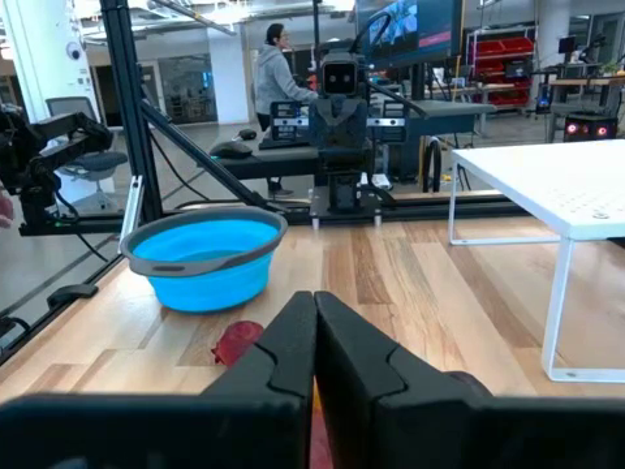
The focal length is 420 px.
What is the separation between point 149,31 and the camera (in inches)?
164.38

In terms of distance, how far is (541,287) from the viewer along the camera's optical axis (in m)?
0.512

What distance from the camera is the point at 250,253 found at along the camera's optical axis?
448 mm

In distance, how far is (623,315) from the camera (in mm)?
450

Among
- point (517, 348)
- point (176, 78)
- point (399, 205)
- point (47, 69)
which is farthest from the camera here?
point (176, 78)

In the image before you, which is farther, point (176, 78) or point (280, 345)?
point (176, 78)

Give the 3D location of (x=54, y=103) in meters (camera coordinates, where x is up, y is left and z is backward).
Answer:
(1.116, 2.200, -3.413)

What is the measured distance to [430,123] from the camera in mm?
1141

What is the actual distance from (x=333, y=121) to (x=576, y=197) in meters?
0.276

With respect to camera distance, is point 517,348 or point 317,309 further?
point 517,348

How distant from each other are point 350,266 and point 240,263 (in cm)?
19.5

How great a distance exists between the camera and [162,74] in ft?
14.116

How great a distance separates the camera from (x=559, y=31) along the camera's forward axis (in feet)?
14.657

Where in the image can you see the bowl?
(206, 254)

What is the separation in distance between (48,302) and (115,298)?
87mm

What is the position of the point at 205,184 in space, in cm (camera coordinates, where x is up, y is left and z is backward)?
(10.7, 23.1, -89.3)

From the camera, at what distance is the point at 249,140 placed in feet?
4.375

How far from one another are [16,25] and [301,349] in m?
4.386
